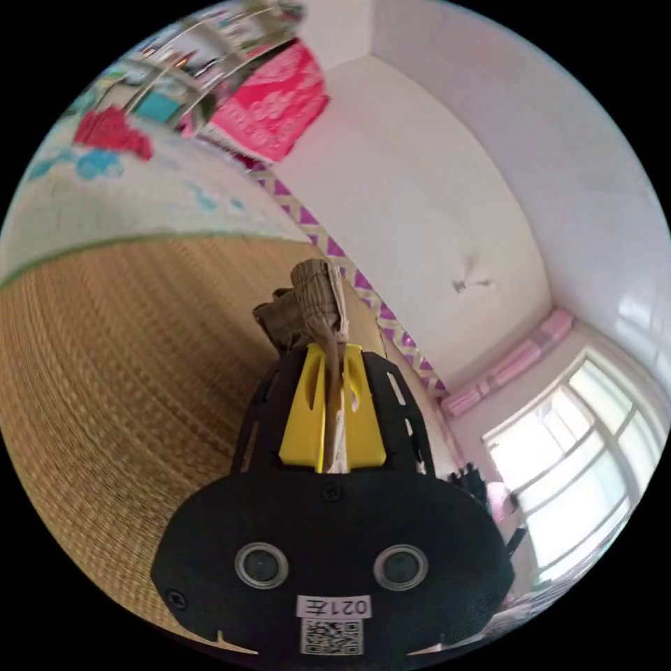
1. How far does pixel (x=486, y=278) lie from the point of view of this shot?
221.3 cm
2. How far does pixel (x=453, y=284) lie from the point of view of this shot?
232.7 cm
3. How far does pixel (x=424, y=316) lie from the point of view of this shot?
259.0 cm
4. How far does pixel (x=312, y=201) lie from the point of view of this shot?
197.2 cm
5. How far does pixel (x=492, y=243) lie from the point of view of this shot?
196.7 cm
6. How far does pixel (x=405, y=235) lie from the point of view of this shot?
209.8 cm
